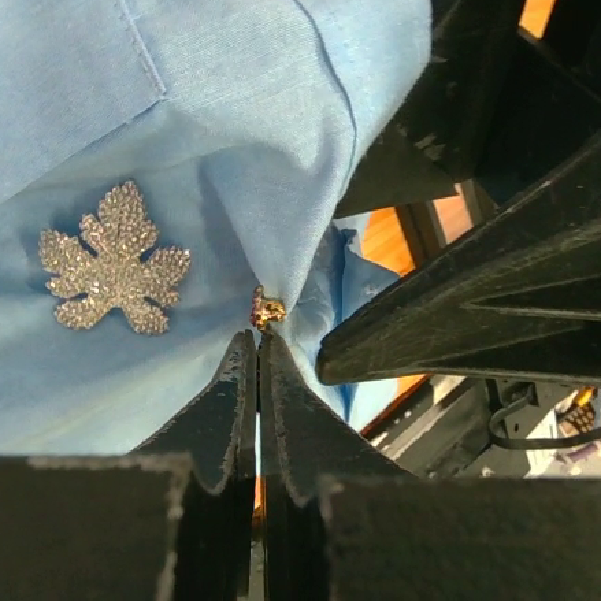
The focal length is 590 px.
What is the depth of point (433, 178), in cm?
18.5
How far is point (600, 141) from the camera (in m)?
0.11
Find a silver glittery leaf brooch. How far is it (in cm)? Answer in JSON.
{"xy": [112, 277], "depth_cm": 18.4}
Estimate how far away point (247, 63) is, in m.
0.12
